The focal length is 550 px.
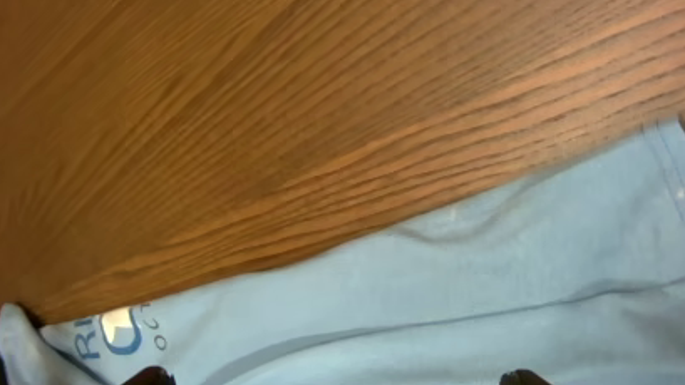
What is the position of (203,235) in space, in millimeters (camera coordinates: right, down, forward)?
(-112, 35, 437)

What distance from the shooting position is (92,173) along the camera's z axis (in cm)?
51.2

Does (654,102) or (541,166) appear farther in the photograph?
(541,166)

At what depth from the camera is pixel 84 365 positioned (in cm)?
53.3

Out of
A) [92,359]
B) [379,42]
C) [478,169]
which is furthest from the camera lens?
[92,359]

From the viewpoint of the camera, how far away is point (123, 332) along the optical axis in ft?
1.61

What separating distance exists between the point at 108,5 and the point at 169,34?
0.09 m

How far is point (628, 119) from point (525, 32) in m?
0.07

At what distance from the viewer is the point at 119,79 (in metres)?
0.48

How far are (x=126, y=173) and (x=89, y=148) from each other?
0.192 ft

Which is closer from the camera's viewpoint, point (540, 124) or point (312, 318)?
point (540, 124)

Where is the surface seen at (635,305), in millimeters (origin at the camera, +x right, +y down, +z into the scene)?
(146, 56, 270)

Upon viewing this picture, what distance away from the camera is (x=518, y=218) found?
300mm

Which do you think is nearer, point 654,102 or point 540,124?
point 654,102

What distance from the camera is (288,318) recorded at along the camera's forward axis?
0.39 metres

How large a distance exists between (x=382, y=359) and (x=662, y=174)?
0.20 meters

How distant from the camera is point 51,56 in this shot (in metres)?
0.54

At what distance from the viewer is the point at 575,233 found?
0.937 ft

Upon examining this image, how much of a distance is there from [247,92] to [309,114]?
59mm

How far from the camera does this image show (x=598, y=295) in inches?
11.05

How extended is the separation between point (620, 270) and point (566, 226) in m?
0.03

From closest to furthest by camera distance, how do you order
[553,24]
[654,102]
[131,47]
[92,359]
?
[654,102]
[553,24]
[131,47]
[92,359]

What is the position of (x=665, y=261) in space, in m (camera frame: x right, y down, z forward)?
(0.157, 0.034, 0.264)
